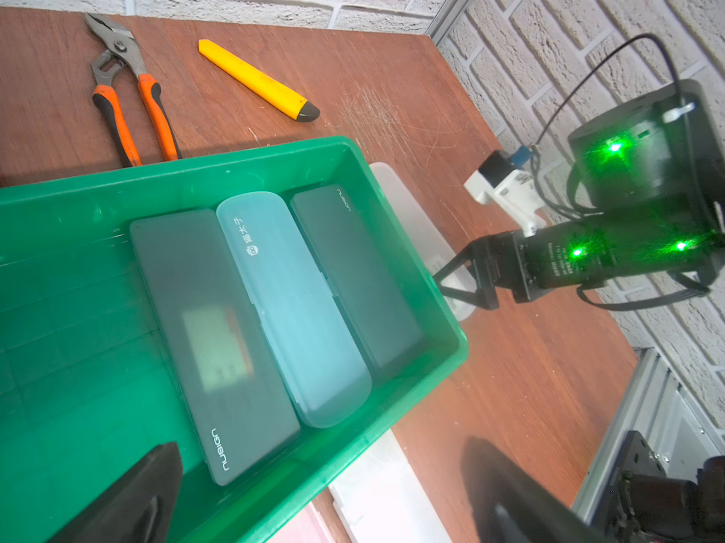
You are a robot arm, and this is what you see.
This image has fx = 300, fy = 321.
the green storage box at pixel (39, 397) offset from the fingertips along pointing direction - 3.3 inches
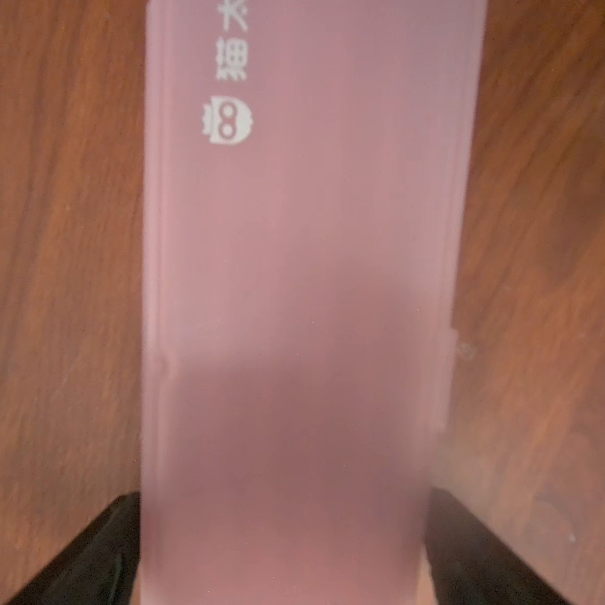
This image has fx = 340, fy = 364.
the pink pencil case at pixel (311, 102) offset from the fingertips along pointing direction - 1.4 inches
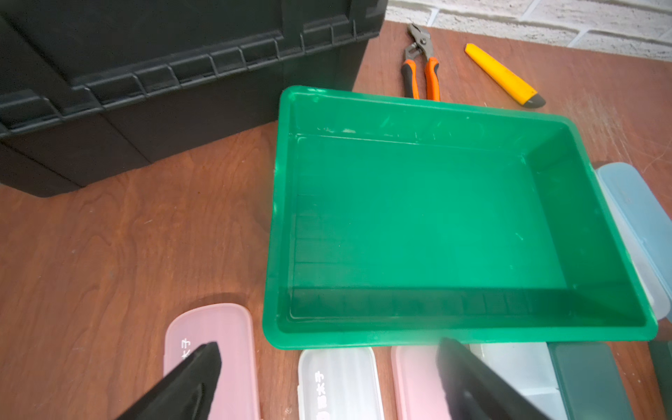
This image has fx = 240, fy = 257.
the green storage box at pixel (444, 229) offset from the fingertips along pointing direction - 7.5 inches
